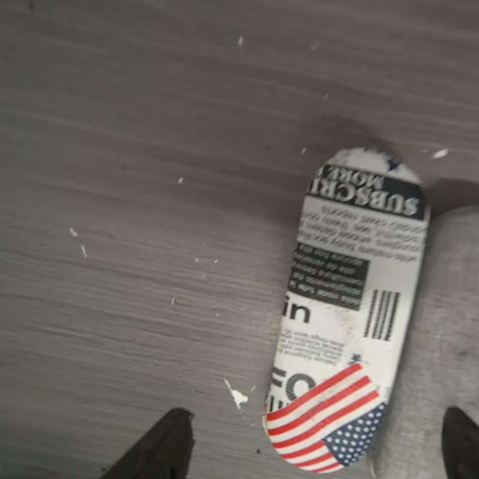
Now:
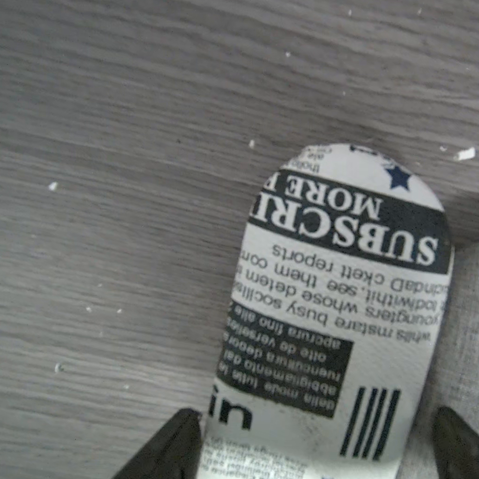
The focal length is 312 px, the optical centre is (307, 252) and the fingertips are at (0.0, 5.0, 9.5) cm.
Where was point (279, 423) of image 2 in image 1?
[326, 316]
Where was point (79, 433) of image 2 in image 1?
[184, 348]
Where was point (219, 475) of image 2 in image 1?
[288, 356]
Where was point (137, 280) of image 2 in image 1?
[228, 240]
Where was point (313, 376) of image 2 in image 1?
[347, 283]
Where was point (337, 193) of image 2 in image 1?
[357, 175]
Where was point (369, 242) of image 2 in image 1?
[376, 201]
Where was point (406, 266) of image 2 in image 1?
[399, 215]
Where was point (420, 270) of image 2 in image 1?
[407, 217]
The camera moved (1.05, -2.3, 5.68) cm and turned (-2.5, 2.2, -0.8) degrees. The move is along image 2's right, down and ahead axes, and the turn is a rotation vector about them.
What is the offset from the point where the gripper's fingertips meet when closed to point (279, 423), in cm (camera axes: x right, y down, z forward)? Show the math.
Match in image 1: (326, 316)
Lens distortion: small
With the camera's turn undone = (326, 316) rotated by (2.5, -2.2, 0.8) degrees = (313, 302)
Parallax in y = 302 - 423 = -121 px
Pixels from centre = 302 - 252 = 50 px
Depth = (focal length × move down - pixels from centre × move ahead) / parallax = (312 × (-2.3) - 50 × 5.68) / (-121) = (-717.6 - 284) / (-121) = -1001.6 / (-121) = 8.3 cm
Right of the camera ≈ -0.7 cm
Down from the camera ≈ 4.3 cm
From the fingertips = (right, down, depth) - fingertips = (-0.7, 4.3, 8.3) - (0.0, 5.0, 9.5) = (-0.7, -0.7, -1.2) cm
Would closing now pinch that exact spot? maybe
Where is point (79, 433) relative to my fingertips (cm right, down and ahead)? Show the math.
Match in image 1: (184, 348)
Lens distortion: small
With the camera's turn undone = (184, 348) rotated by (2.5, -2.2, 0.8) degrees = (170, 333)
Parallax in y = 333 - 433 = -100 px
Pixels from centre = 333 - 252 = 81 px
Depth = (focal length × move down - pixels from centre × move ahead) / parallax = (312 × (-2.3) - 81 × 5.68) / (-100) = (-717.6 - 460.08) / (-100) = -1177.68 / (-100) = 11.8 cm
Right of the camera ≈ -8.7 cm
Down from the camera ≈ 6.4 cm
From the fingertips = (right, down, depth) - fingertips = (-8.7, 6.4, 11.8) - (0.0, 5.0, 9.5) = (-8.7, 1.4, 2.3) cm
Would closing now pinch that exact spot? no
